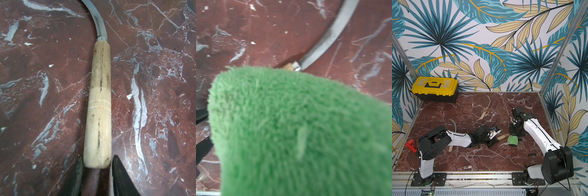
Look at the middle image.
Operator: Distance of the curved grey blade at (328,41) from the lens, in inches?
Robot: Its depth is about 6.2 in.
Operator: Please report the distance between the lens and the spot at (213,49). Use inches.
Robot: Depth: 6.6 in.
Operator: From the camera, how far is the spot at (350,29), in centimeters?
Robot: Maybe 15.3 cm.
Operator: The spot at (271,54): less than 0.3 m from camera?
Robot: yes
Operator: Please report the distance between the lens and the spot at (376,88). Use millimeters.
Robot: Close to 178 mm.
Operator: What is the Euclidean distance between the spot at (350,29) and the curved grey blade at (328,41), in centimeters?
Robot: 2.9 cm or so.
